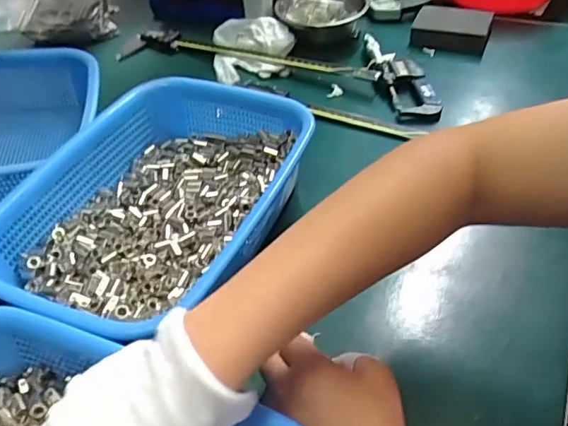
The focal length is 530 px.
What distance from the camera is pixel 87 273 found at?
0.432m

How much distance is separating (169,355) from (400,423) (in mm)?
150

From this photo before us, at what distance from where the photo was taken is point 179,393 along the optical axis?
0.245 m

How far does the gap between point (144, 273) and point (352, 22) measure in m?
0.497

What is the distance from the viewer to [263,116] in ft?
1.799

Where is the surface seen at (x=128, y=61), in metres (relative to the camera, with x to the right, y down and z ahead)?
(-0.243, -0.238, 0.833)

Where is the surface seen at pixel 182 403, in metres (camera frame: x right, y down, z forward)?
(-0.046, 0.086, 0.244)

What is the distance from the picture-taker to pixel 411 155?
32.1 centimetres

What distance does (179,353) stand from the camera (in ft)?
0.842

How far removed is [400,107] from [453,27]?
0.201 meters

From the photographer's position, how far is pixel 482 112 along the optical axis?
64.3cm

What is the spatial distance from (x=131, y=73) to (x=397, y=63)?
43.1 cm

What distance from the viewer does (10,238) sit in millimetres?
453

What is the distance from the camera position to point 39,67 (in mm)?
642

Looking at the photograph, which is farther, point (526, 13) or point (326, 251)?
point (526, 13)

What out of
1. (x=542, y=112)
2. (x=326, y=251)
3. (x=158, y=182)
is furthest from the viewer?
(x=158, y=182)

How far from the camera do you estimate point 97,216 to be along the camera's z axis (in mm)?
498

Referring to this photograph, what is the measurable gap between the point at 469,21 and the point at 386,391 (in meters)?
0.599

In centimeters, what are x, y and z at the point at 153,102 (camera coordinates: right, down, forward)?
(-14.0, -11.9, 57.1)

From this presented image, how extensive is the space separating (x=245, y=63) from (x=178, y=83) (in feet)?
0.651

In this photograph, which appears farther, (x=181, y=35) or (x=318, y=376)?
(x=181, y=35)

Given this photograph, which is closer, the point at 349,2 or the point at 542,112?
the point at 542,112

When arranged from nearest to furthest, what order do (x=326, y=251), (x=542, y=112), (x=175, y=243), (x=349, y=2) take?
(x=326, y=251)
(x=542, y=112)
(x=175, y=243)
(x=349, y=2)
